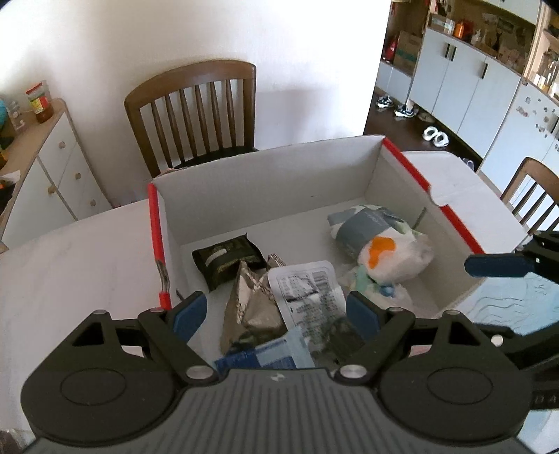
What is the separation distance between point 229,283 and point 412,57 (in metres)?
2.621

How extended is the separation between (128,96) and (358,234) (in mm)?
739

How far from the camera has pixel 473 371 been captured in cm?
4.6

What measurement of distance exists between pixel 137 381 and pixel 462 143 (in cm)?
248.7

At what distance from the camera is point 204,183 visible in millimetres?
255

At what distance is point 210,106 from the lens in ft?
2.754

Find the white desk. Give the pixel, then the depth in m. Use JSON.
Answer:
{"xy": [70, 258], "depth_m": 0.288}

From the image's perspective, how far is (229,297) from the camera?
0.271 meters

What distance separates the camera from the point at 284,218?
0.341 meters

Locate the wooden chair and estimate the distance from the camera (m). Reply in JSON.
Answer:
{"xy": [196, 112], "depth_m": 0.831}

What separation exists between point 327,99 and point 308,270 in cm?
100.9

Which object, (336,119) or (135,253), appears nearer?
(135,253)

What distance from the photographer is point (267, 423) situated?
0.134 feet

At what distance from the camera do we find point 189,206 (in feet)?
0.879

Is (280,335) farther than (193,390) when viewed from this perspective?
Yes

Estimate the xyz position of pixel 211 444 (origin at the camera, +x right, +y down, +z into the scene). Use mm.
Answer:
(-12, 38, 35)

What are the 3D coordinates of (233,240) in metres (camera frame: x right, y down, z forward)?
(-0.047, 0.008, 0.289)

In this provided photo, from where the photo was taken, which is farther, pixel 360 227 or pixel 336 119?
pixel 336 119

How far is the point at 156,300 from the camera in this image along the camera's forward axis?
26.7cm
